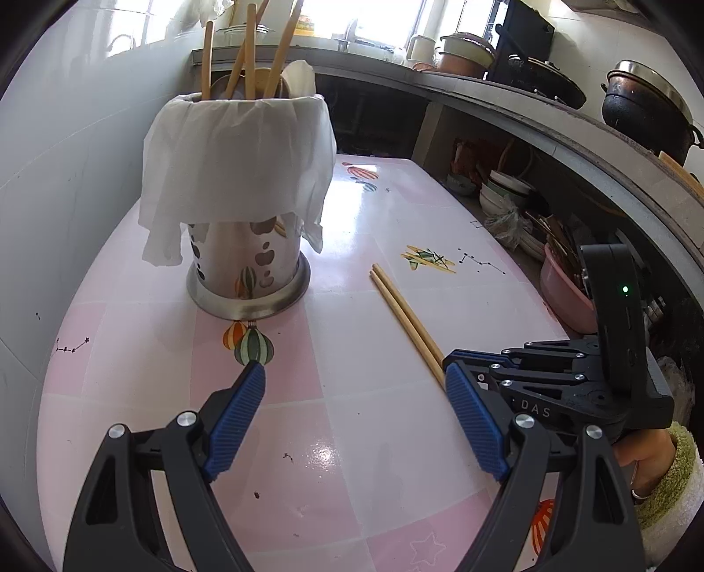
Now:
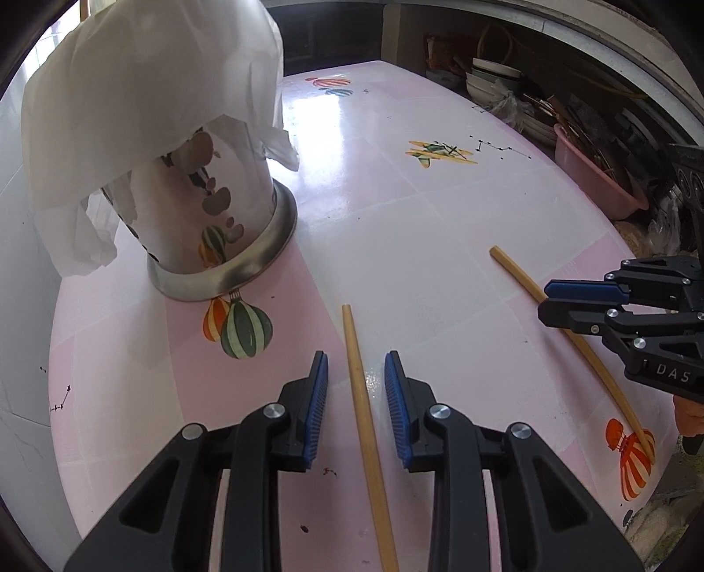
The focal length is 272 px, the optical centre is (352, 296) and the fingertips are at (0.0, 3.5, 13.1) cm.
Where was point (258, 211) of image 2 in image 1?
[285, 272]
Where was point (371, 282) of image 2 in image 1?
[347, 343]
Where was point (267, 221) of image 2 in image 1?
[288, 281]
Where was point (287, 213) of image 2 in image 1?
[302, 279]
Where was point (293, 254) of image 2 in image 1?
[299, 309]
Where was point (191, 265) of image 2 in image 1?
[226, 291]
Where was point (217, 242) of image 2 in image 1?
[250, 282]
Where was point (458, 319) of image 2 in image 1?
[397, 384]
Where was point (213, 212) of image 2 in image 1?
[260, 263]
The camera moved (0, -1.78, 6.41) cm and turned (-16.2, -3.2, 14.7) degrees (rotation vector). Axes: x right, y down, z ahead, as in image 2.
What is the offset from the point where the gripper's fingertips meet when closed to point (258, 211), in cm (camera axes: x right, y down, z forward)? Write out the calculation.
Same point in image 1: (285, 272)
Lens distortion: too large to triangulate
Depth by eye ≈ 14.2 cm
Right of the camera ≈ -5.3 cm
Down from the camera ≈ -4.8 cm
Offset = (right, down, depth) - fingertips = (-5.3, -4.8, 14.2) - (0.0, 3.5, 13.1) = (-5.3, -8.3, 1.1) cm
Between the fingers? no
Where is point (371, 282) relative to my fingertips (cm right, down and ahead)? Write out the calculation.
Same point in image 1: (347, 343)
Lens distortion: small
Without the rotation = (347, 343) rotated by (16.2, 3.2, -14.7) degrees = (364, 264)
Shift in y = 264 - 282 = -18 px
Pixels from centre = 264 - 296 = -32 px
Depth = (focal length × move down - pixels from centre × move ahead) / shift = (272 × (-1.78) - (-32) × 6.41) / (-18) = (-484.16 - (-205.12)) / (-18) = -279.04 / (-18) = 15.5 cm
Right of the camera = (x - centre x) × depth / focal length = (371 - 352) × 15.5 / 272 = 1.1 cm
Down from the camera = (y - centre y) × depth / focal length = (282 - 296) × 15.5 / 272 = -0.8 cm
Offset = (right, down, depth) - fingertips = (1.1, -0.8, 15.5) - (0.0, 3.5, 13.1) = (1.1, -4.3, 2.4) cm
Between the fingers? no
